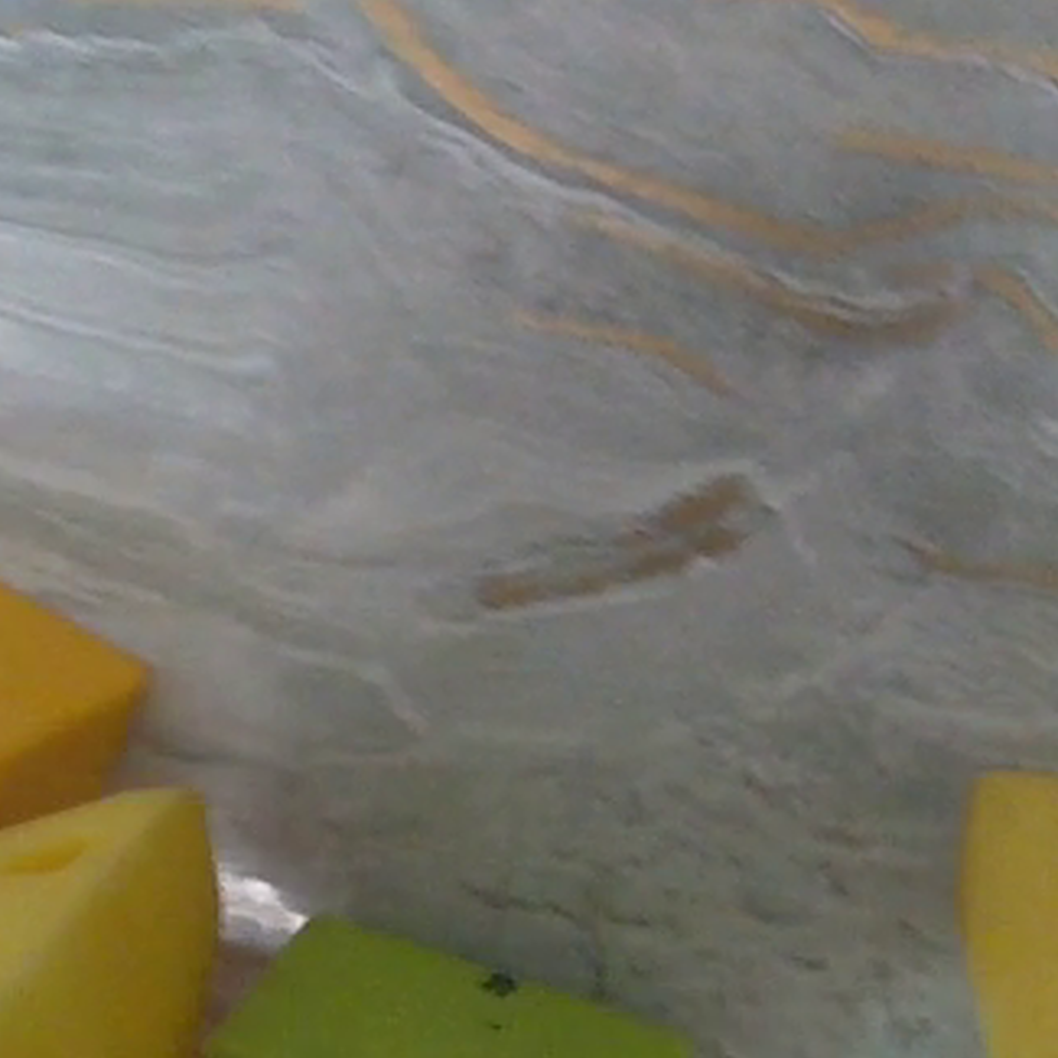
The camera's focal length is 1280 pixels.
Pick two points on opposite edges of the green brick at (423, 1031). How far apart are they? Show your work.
Actual span: about 3.5 cm
Edge pixels: (216, 1031), (672, 1031)
Apparent span = 672 - 216 = 456 px
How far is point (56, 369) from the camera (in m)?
0.109
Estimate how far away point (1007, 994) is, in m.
0.086
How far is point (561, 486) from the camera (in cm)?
10.1
